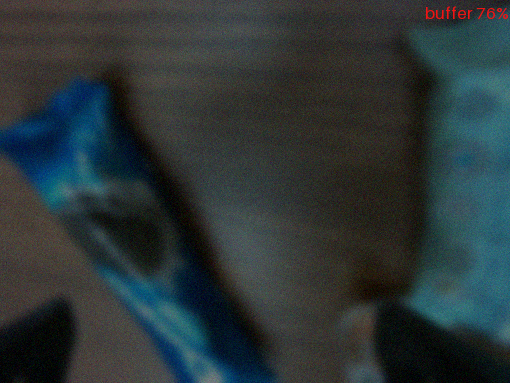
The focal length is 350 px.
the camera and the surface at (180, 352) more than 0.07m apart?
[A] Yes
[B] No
[A] Yes
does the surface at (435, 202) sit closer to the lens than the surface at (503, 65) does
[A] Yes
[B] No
[B] No
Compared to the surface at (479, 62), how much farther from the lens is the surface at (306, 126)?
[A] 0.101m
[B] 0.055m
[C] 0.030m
[C] 0.030m
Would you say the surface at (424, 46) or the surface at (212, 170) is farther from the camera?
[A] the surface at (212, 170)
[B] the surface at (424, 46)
[A] the surface at (212, 170)
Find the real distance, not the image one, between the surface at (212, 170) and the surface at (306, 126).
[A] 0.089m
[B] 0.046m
[B] 0.046m
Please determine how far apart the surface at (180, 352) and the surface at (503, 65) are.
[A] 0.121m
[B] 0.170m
[B] 0.170m
